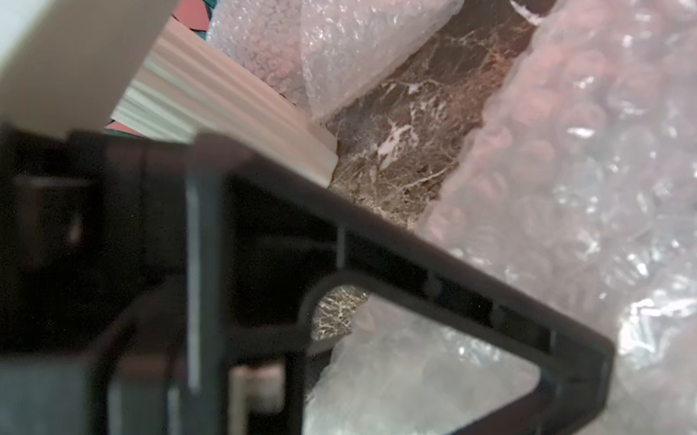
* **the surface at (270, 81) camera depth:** 12in
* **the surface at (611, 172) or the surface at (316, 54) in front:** the surface at (611, 172)
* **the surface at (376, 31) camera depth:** 11in
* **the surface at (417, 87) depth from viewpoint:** 11in
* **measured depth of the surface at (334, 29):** 11in
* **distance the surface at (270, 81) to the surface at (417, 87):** 4in
